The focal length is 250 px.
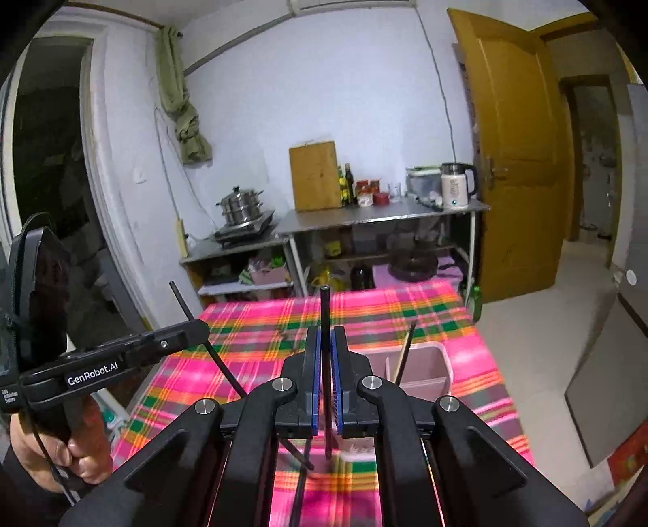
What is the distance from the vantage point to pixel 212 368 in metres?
0.509

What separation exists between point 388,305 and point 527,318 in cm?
136.5

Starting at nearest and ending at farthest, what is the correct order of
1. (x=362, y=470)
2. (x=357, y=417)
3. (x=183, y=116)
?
1. (x=357, y=417)
2. (x=362, y=470)
3. (x=183, y=116)

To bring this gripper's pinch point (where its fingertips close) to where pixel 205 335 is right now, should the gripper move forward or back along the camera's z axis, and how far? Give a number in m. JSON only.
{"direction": "forward", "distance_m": 0.033}

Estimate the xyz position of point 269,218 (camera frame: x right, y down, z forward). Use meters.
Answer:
(-0.335, -0.341, 1.523)

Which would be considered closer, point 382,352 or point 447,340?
point 382,352

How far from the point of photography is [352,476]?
0.261m

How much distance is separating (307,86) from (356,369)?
1.750 meters

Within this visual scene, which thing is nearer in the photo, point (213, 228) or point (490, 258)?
point (490, 258)

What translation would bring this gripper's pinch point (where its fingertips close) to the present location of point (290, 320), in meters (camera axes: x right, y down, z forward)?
(-0.083, 0.087, 0.503)

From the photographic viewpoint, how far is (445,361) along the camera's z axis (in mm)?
262

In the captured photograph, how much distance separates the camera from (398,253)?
1551 mm

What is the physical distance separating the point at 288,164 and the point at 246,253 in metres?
0.656

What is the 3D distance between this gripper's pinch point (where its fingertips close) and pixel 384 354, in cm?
20.7

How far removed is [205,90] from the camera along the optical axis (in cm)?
130.2

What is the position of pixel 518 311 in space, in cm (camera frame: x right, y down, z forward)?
(134.8, 26.5, 131.2)

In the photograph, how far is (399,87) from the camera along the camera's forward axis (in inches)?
48.72

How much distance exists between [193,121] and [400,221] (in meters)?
1.604

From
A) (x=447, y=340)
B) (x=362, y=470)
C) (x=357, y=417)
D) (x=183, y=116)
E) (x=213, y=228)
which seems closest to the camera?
(x=357, y=417)

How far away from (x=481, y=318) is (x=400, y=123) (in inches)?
53.96

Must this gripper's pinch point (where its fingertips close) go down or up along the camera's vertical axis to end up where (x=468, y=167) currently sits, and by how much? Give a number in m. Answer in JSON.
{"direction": "up", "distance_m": 0.577}

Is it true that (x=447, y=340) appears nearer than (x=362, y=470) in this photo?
No

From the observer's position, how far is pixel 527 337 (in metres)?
1.112

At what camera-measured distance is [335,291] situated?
5.538 ft

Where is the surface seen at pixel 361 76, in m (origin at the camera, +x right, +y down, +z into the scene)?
(0.248, -1.270, 1.235)

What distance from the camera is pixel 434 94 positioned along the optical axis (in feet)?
3.984

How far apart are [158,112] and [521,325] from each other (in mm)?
2716
